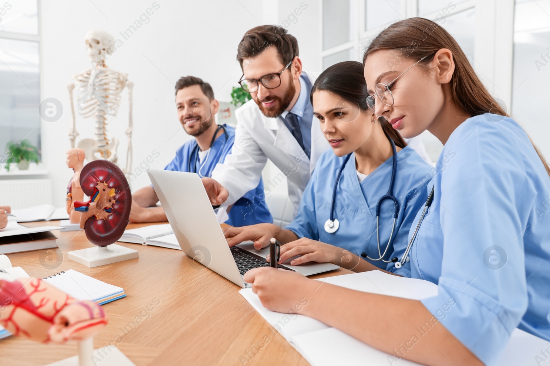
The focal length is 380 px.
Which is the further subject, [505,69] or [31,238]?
[505,69]

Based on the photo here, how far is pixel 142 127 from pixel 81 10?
1359 mm

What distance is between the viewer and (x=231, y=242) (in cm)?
116

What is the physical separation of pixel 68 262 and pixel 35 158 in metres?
3.53

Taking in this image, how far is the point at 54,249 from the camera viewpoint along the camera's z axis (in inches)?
47.2

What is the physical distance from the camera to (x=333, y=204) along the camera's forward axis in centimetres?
140

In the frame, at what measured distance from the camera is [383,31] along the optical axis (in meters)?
0.90

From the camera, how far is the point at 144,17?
167 inches

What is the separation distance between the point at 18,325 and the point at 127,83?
8.52 feet

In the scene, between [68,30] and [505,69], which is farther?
[68,30]

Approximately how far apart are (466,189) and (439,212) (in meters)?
0.24

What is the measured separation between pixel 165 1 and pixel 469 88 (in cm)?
437

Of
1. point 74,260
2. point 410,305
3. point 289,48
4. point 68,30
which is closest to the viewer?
point 410,305

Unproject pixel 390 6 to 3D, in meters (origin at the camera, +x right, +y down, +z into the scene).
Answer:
(1.13, -1.72, 3.66)

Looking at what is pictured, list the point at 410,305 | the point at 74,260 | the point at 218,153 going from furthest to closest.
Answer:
the point at 218,153 > the point at 74,260 > the point at 410,305

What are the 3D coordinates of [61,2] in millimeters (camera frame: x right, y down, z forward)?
(-2241, -1900, 3935)

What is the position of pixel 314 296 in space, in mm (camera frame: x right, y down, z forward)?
(70, 201, 665)

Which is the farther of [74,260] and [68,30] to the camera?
[68,30]

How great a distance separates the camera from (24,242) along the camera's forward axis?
1.18 metres

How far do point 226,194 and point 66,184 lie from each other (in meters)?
3.31

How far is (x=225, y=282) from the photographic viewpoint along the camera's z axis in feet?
2.91

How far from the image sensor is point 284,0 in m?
4.55

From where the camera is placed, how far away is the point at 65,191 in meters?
4.10
